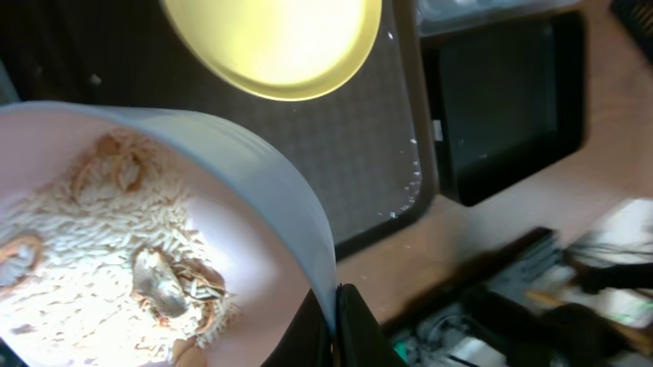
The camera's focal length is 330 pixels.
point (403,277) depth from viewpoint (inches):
15.4
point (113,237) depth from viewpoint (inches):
4.8
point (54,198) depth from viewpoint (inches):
4.4
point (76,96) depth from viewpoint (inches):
8.7
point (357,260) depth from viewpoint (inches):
14.0
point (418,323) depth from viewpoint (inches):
15.2
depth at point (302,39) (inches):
11.2
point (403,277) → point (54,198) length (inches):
13.8
